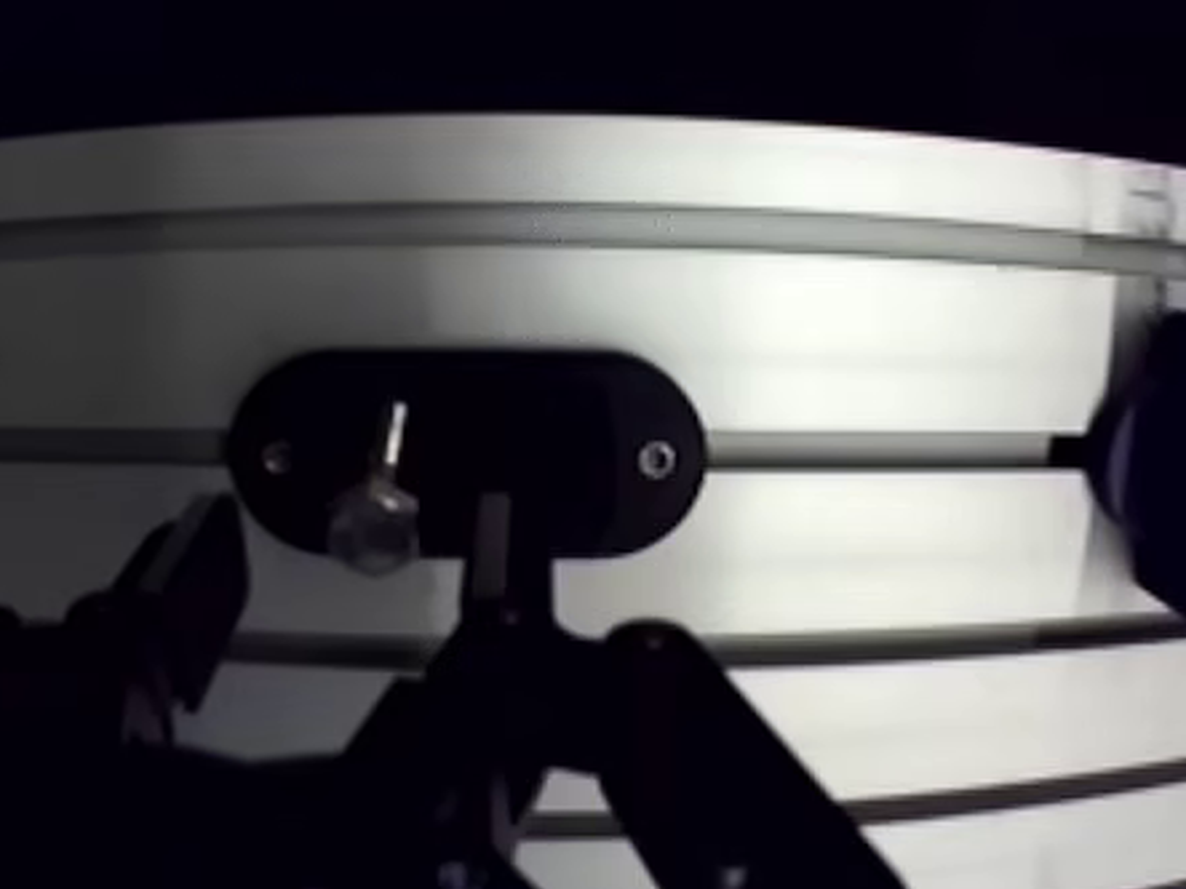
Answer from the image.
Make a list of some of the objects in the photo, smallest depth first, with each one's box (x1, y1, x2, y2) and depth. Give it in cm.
1. metal key: [329, 400, 419, 577], 17.8 cm
2. black oval plate: [227, 350, 708, 558], 21.7 cm

